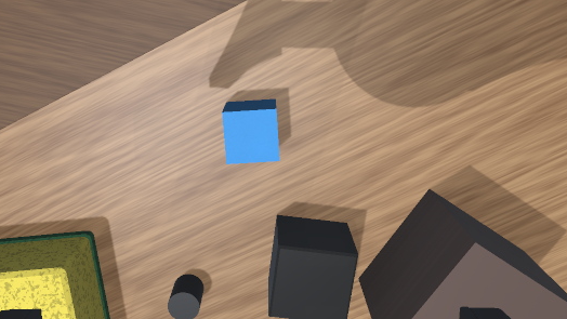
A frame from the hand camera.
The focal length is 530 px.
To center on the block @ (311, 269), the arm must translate right.
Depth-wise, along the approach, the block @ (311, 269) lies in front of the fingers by 0.101m.
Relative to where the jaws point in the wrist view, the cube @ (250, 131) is 0.018m up.
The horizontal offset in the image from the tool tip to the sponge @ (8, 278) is 0.104m left.
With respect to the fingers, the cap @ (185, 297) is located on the left.
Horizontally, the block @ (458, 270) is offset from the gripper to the right.
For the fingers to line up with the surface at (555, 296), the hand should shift 0.117m right.
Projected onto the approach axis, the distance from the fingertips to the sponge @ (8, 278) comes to 0.100m.
